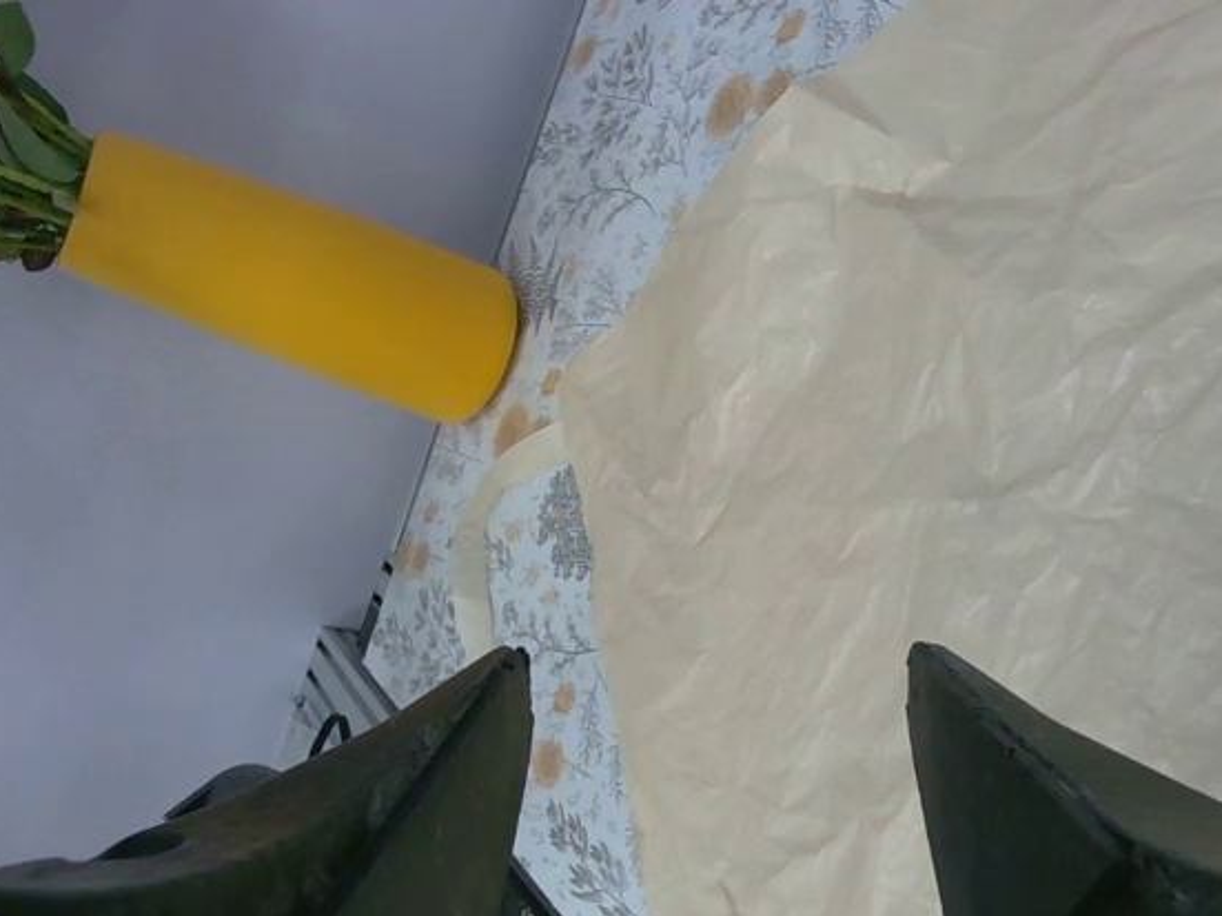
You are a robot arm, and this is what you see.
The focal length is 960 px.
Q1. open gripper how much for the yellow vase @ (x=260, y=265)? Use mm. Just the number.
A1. 101

